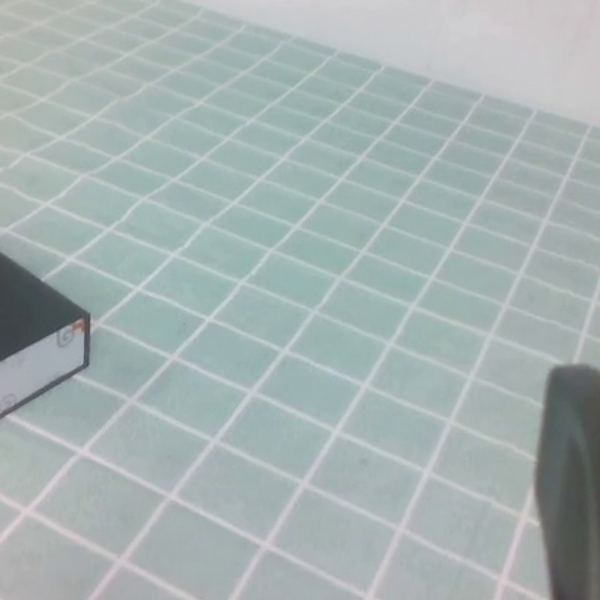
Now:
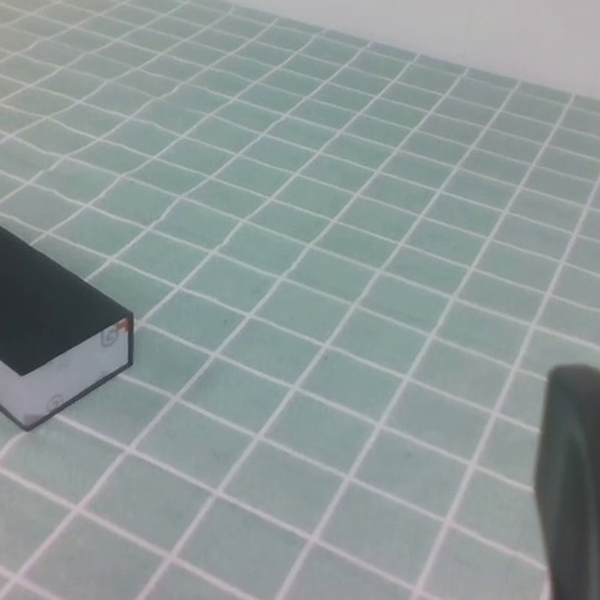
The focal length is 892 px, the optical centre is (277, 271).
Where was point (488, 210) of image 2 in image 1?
[449, 220]
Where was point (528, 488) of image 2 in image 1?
[480, 496]
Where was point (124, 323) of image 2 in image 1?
[81, 324]
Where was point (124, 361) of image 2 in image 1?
[80, 362]
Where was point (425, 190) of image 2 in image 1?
[388, 199]
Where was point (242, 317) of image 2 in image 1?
[201, 321]
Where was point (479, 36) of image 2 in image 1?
[445, 48]
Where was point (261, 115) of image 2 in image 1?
[227, 119]
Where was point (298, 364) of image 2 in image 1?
[256, 369]
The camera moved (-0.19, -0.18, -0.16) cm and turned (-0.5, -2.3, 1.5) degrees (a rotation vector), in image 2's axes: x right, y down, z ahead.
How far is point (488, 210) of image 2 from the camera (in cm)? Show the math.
In image 1: (449, 220)
Lens distortion: small
With the camera's turn undone = (449, 220) rotated by (0.5, 2.3, -1.5) degrees = (485, 207)
Parallax in x = 485 − 488 = -3 px, too small to triangulate
Depth ≈ 62.8 cm
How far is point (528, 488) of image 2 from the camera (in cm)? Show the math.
In image 1: (480, 496)
Lens distortion: small
With the camera's turn undone = (480, 496) rotated by (0.5, 2.3, -1.5) degrees = (523, 484)
Parallax in x = 523 − 528 = -5 px, too small to triangulate
Depth ≈ 42.7 cm
